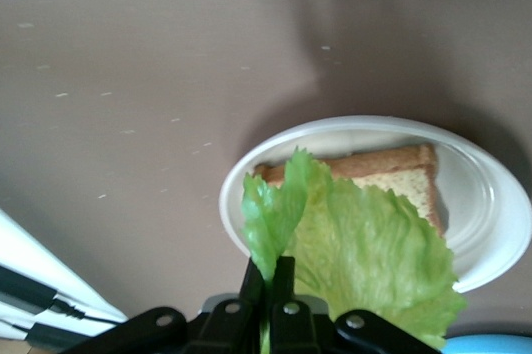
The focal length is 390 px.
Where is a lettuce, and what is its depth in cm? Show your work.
Position in the image: (364, 251)
Opposite edges: (243, 199), (465, 303)
Apparent span = √((465 - 243)² + (303 - 199)²) = 245 px
True span ≈ 11.3 cm
Depth = focal length · true span / apparent span = 390 · 11.3 / 245 = 18.0 cm
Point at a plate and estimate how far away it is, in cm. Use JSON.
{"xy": [484, 204], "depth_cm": 24.6}
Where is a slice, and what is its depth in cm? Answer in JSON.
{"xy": [404, 169], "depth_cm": 22.2}
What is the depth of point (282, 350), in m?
0.09
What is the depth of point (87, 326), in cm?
62.7
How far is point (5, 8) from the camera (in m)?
0.21
